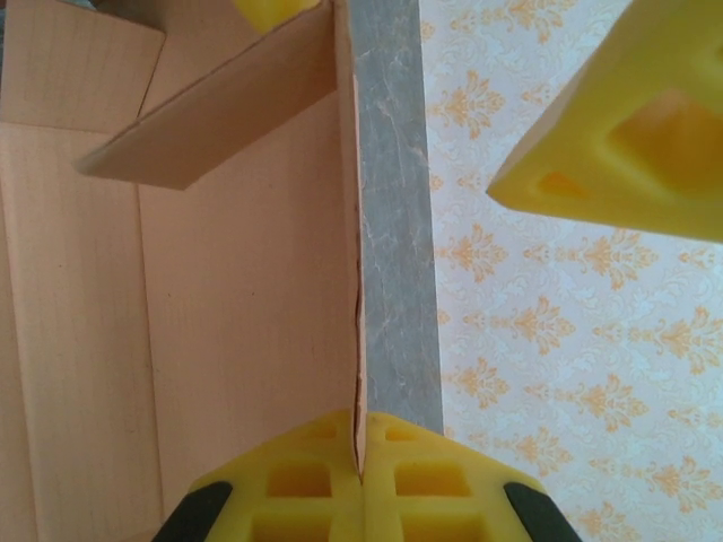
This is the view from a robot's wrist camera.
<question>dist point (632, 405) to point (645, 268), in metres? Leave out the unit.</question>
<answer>0.134</answer>
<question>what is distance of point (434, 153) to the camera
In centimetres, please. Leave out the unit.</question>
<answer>43.9</answer>
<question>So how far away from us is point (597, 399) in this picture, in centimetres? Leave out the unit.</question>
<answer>42.4</answer>
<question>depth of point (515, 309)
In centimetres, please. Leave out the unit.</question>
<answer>44.0</answer>
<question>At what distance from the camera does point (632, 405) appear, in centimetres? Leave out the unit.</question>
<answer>41.0</answer>
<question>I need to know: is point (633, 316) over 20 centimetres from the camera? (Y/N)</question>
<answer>Y</answer>
